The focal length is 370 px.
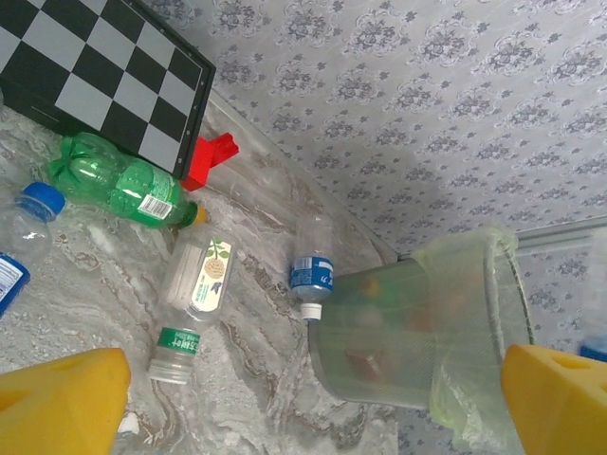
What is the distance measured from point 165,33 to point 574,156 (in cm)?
64.4

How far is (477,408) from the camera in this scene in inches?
16.78

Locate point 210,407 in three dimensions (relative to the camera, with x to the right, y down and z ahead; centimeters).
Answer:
(-11.2, 20.5, 42.3)

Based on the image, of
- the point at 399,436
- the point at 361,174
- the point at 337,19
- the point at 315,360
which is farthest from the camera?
the point at 399,436

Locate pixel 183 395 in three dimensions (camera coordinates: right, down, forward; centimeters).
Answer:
(-13.5, 18.2, 40.0)

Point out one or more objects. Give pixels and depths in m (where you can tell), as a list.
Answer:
- green band [178,341]
- bin [427,332]: 0.465 m

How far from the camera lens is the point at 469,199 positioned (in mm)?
746

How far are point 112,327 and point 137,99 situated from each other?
0.233 metres

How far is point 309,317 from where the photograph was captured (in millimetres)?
544

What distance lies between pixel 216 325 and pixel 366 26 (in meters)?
0.411

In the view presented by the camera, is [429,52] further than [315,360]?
No

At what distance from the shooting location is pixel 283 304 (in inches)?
22.04

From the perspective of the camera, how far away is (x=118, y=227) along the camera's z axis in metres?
0.383

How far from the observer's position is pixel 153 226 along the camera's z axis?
38.3 centimetres

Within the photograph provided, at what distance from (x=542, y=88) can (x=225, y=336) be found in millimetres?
537

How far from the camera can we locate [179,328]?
0.373 meters

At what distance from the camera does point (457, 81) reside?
0.508 metres

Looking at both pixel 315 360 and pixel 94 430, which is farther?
pixel 315 360
